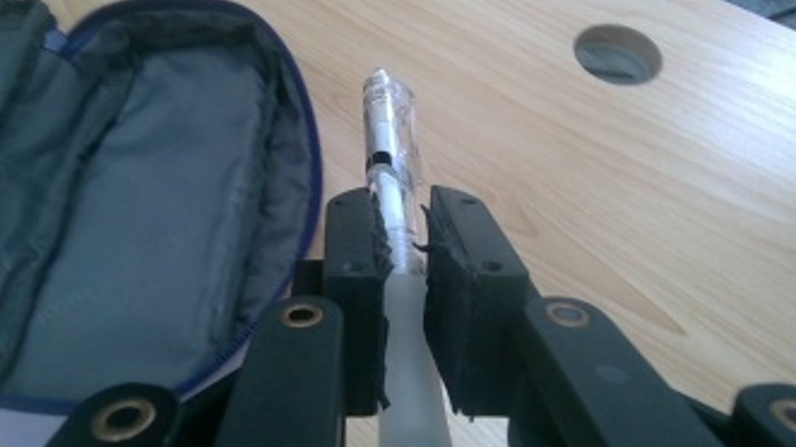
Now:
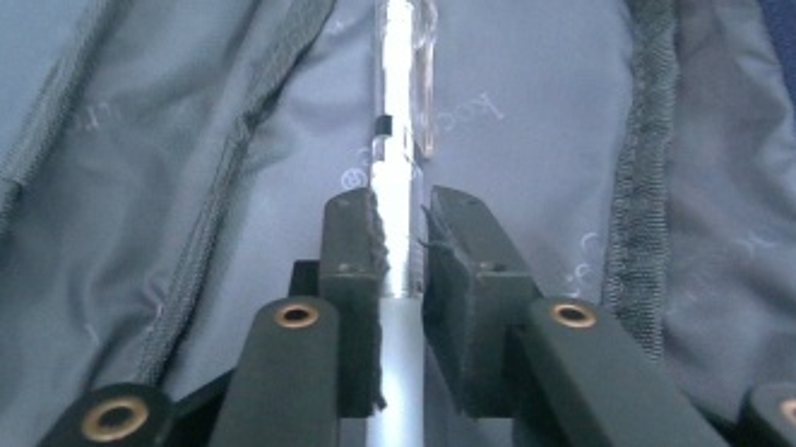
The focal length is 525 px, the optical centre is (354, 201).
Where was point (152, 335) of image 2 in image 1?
[34, 267]
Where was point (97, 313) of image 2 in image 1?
[7, 255]
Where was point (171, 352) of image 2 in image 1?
[42, 271]
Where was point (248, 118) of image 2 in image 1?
[81, 158]
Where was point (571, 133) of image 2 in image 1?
[235, 140]
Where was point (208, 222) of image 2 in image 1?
[62, 209]
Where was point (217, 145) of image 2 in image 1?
[67, 173]
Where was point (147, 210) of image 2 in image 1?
[30, 207]
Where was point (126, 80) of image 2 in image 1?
[13, 146]
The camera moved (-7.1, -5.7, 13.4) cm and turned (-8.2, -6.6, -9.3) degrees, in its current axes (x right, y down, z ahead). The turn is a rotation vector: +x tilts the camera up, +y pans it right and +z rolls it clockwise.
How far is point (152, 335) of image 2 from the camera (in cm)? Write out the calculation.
Match in image 1: (34, 267)
Lens distortion: small
With the camera's turn undone = (34, 267) rotated by (8.2, 6.6, 9.3) degrees = (112, 146)
Shift in y = 146 − 335 = -189 px
Pixels from centre = 146 − 201 = -55 px
Depth = (focal length × move down − pixels from centre × move ahead) / shift = (525 × (-5.7) − (-55) × 13.4) / (-189) = (-2992.5 − (-737)) / (-189) = -2255.5 / (-189) = 11.9 cm
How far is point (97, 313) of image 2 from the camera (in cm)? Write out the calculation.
Match in image 1: (7, 255)
Lens distortion: small
With the camera's turn undone = (7, 255) rotated by (8.2, 6.6, 9.3) degrees = (89, 130)
Shift in y = 130 − 313 = -183 px
Pixels from centre = 130 − 201 = -71 px
Depth = (focal length × move down − pixels from centre × move ahead) / shift = (525 × (-5.7) − (-71) × 13.4) / (-183) = (-2992.5 − (-951.4)) / (-183) = -2041.1 / (-183) = 11.2 cm
